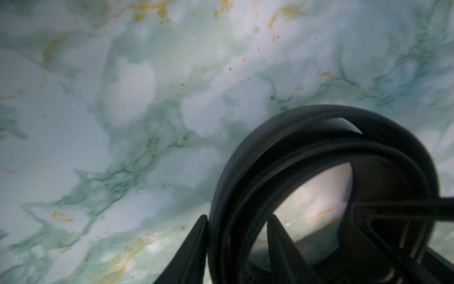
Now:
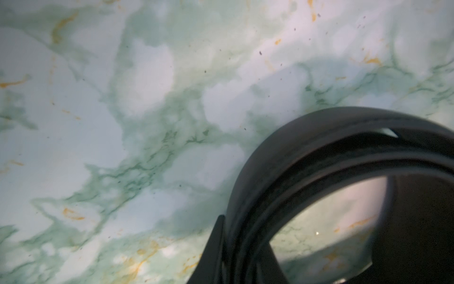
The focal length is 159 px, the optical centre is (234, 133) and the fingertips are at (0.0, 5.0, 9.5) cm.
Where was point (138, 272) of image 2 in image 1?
[125, 269]
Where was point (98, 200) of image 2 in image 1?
[86, 202]
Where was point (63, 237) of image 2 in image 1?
[52, 239]
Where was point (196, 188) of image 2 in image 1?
[177, 188]
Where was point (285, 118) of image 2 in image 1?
[254, 123]
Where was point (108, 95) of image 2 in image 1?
[95, 106]
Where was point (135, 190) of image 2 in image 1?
[121, 191]
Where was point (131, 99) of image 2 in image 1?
[116, 110]
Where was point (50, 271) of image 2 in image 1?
[39, 273]
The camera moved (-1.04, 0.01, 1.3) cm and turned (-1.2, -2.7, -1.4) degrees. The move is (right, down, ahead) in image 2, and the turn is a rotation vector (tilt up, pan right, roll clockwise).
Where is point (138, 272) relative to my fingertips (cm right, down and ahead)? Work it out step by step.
Same point in image 1: (125, 269)
Lens distortion: small
Without the rotation = (125, 269) rotated by (1.2, 2.7, 1.4) degrees = (134, 257)
Parallax in y = 257 - 272 = -15 px
Pixels from centre = 257 - 133 = 124 px
Depth = (focal length × move down - pixels from centre × move ahead) / parallax = (159 × 0.01 - 124 × 1.3) / (-15) = (1.59 - 161.2) / (-15) = -159.61 / (-15) = 10.6 cm
Right of the camera ≈ -6.4 cm
Down from the camera ≈ 8.7 cm
Offset = (right, down, depth) - fingertips = (-6.4, 8.7, 10.6) - (0.0, 5.0, 9.5) = (-6.4, 3.7, 1.1) cm
Is that point where the fingertips would close? no
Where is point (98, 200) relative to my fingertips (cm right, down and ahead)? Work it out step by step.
Same point in image 1: (86, 202)
Lens distortion: small
Without the rotation = (86, 202) rotated by (1.2, 2.7, 1.4) degrees = (99, 192)
Parallax in y = 192 - 200 = -8 px, too small to triangulate
Depth ≈ 9.2 cm
Right of the camera ≈ -7.9 cm
Down from the camera ≈ 3.6 cm
Offset = (right, down, depth) - fingertips = (-7.9, 3.6, 9.2) - (0.0, 5.0, 9.5) = (-7.9, -1.4, -0.3) cm
Is that point where the fingertips would close? no
